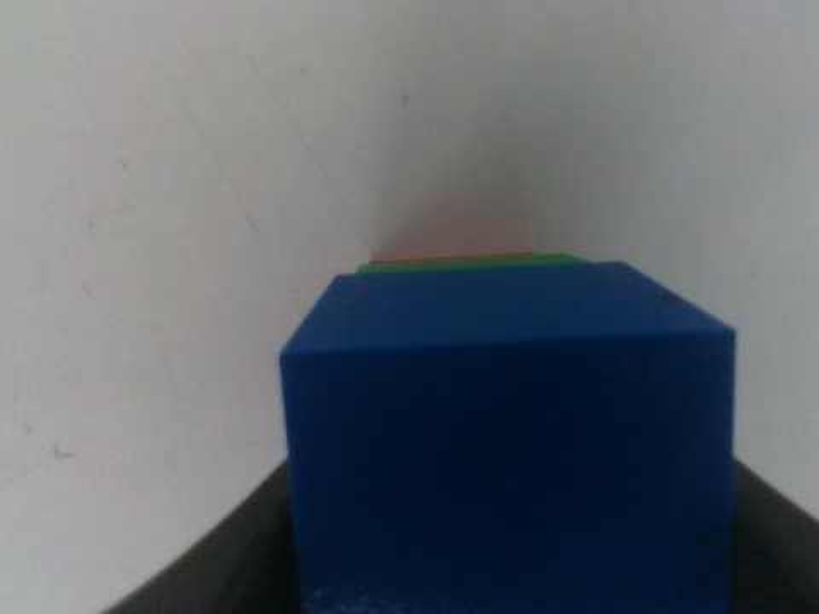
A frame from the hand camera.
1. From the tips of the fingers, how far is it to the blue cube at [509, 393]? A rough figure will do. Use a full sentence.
Measured at the fingertips, my distance to the blue cube at [509, 393] is 4 centimetres.
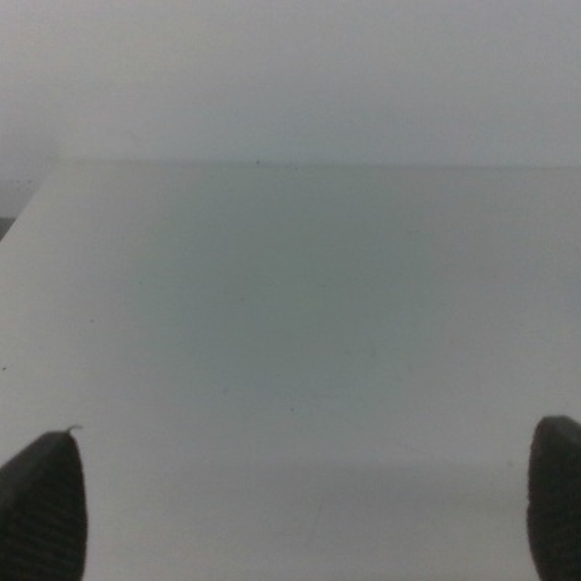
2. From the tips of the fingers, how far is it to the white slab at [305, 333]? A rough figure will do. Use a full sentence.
Measured at the fingertips, my distance to the white slab at [305, 333] is 30 centimetres.
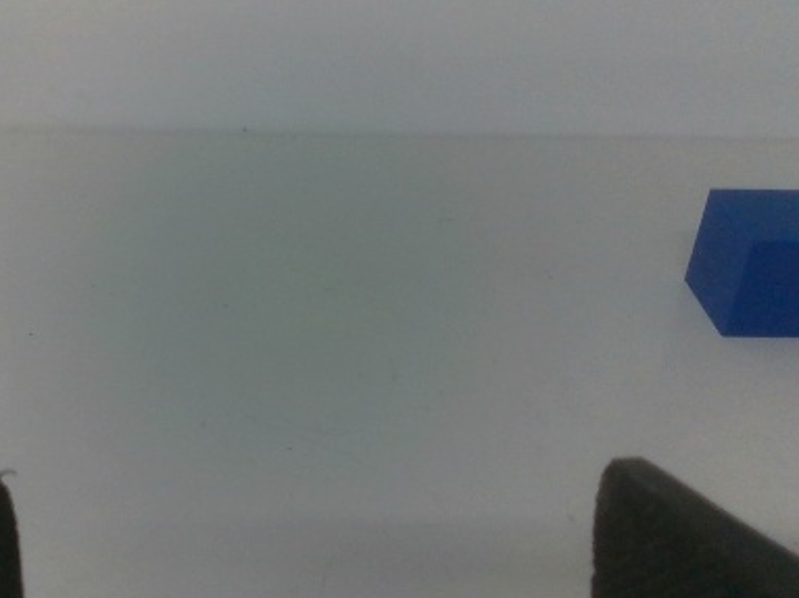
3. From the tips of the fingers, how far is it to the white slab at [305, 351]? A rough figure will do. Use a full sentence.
Measured at the fingertips, my distance to the white slab at [305, 351] is 30 centimetres.
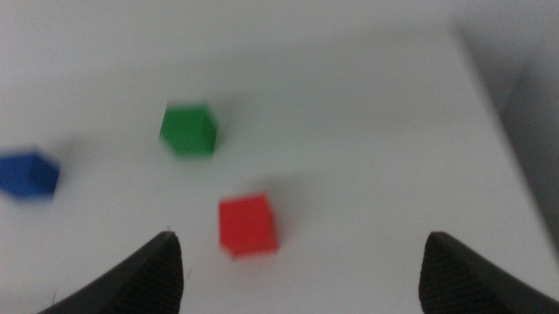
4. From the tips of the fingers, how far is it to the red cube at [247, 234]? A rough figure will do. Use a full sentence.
Measured at the fingertips, my distance to the red cube at [247, 234] is 27 centimetres.
